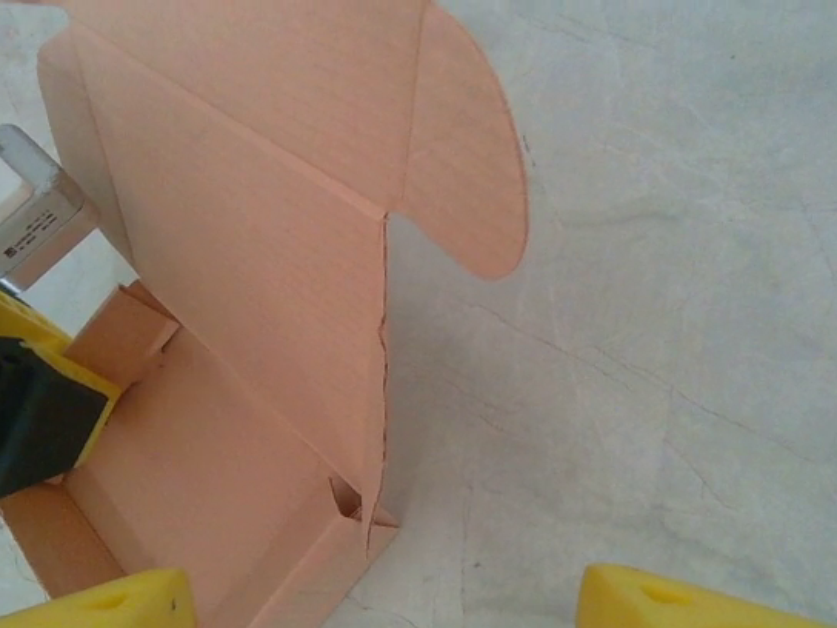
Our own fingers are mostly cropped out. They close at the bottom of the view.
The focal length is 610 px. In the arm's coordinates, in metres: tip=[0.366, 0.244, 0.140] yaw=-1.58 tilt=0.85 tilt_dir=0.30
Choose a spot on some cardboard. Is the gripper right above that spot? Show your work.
Cardboard: at (246, 142)
Spot straight below the gripper: (506, 590)
Offset right in the picture: about -0.034 m
Offset up in the picture: about 0.100 m
Picture right, in the arm's axes = (cos(yaw), sin(yaw)) = (cos(-1.58), sin(-1.58)) = (-0.009, -1.000)
Picture up, in the arm's axes = (-sin(yaw), cos(yaw)) = (1.000, -0.009)
Move = offset right * picture right + offset up * picture up = -0.034 * (-0.009, -1.000) + 0.100 * (1.000, -0.009) = (0.100, 0.033) m
Goal = tip + move = (0.366, 0.244) + (0.100, 0.033) = (0.466, 0.277) m
Length of the move = sqrt(0.100^2 + 0.033^2) = 0.105 m
Lined up (within 0.02 m)? 0.105 >= 0.02, so no
